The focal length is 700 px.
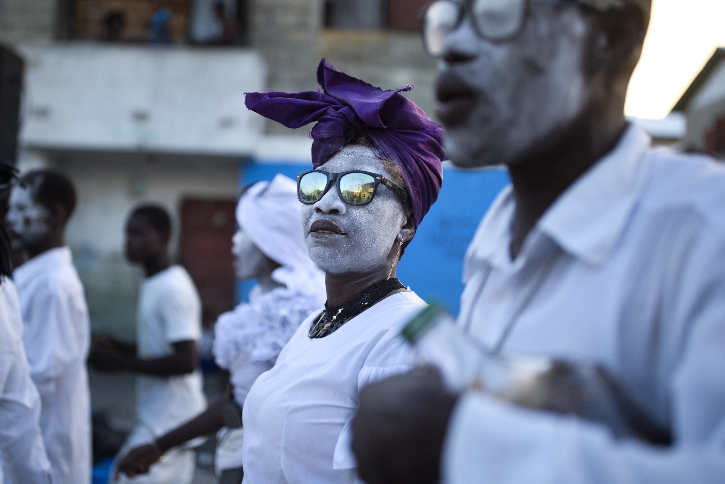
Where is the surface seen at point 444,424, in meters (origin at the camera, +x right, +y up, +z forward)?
(0.11, -0.25, 0.94)

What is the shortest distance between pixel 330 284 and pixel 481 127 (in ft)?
3.93

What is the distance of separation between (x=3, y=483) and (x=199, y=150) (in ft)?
30.5

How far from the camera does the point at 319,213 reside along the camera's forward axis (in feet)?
7.10

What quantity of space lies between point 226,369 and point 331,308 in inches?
51.8

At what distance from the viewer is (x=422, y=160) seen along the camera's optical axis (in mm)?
2259

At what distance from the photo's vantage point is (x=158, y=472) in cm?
408

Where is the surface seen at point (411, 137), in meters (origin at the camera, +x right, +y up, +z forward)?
(0.16, 0.34, 2.25)

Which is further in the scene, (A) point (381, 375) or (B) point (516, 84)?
(A) point (381, 375)

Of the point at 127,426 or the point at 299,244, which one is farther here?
the point at 127,426

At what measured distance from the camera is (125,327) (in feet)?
40.8

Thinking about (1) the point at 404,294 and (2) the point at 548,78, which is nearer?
(2) the point at 548,78

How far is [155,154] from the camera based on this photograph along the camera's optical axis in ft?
40.8

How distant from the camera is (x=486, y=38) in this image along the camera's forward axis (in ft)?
3.62

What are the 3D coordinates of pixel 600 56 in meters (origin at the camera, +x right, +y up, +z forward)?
(0.37, 0.29, 1.12)

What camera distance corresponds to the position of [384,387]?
102 cm

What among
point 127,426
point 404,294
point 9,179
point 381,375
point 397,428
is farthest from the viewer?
point 127,426

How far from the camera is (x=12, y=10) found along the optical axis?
1214 centimetres

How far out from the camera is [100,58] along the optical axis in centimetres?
1154

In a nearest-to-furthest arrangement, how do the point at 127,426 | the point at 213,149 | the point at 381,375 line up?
the point at 381,375
the point at 127,426
the point at 213,149

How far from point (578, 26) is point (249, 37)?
12.5 m

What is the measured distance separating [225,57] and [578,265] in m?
11.3

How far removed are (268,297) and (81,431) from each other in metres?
1.73
